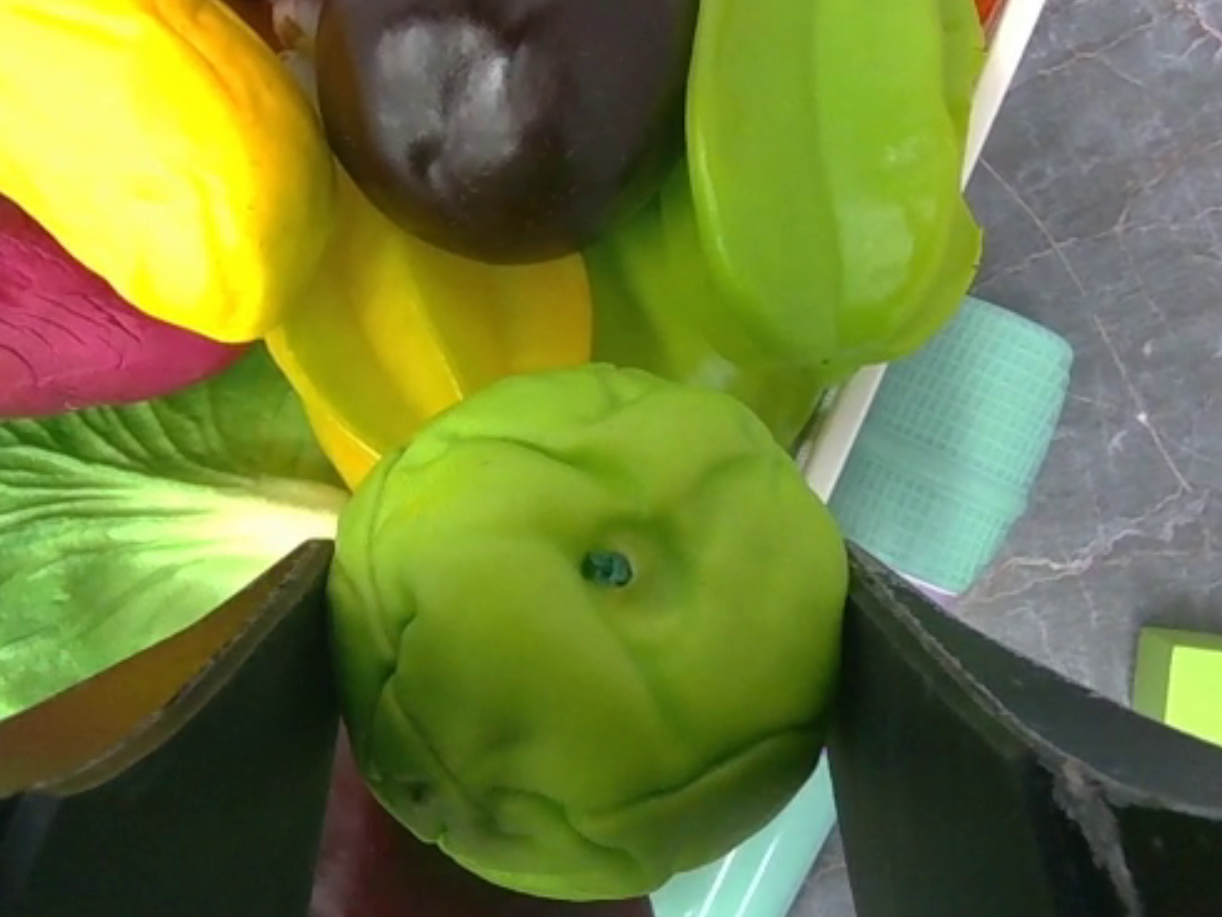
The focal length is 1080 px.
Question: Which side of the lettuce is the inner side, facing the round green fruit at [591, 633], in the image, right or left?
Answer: right

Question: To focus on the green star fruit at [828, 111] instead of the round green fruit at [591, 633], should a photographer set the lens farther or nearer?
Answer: farther

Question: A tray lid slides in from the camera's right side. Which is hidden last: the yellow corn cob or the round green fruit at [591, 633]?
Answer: the yellow corn cob

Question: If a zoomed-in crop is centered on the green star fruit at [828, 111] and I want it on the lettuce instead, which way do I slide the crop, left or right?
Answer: left

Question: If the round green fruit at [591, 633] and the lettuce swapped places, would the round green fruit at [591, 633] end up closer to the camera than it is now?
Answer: no

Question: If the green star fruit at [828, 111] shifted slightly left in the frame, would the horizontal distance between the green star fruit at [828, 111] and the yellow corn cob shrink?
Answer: yes

